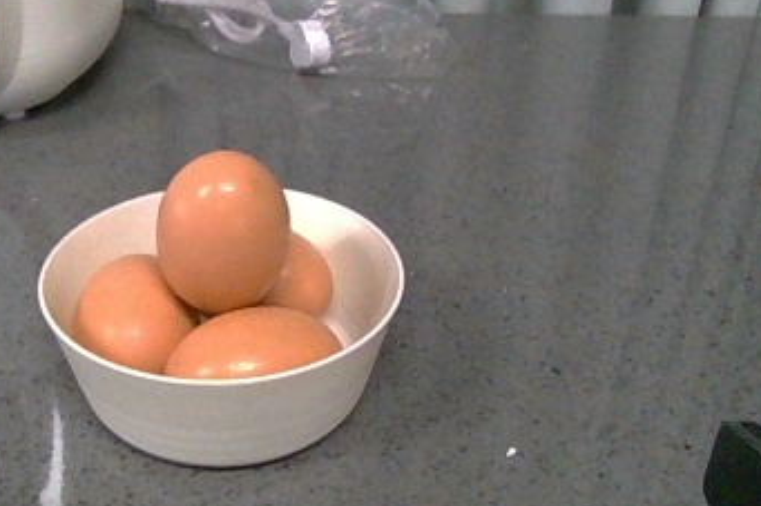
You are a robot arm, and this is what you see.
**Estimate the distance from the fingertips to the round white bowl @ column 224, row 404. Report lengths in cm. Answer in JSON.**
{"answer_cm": 15.1}

